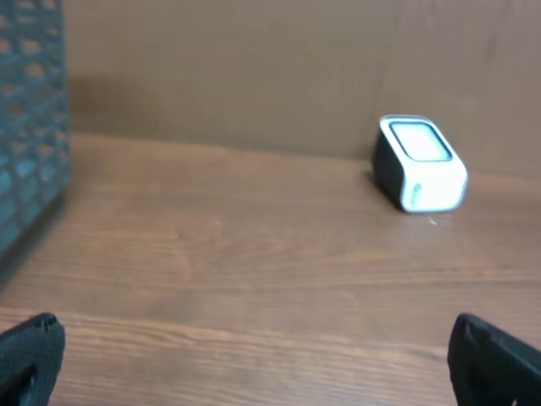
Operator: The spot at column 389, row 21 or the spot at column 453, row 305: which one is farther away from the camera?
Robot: spot at column 389, row 21
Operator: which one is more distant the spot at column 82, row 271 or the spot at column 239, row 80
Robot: spot at column 239, row 80
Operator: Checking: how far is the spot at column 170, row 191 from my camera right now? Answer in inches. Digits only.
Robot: 18.8
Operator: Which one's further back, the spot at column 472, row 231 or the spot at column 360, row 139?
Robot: spot at column 360, row 139
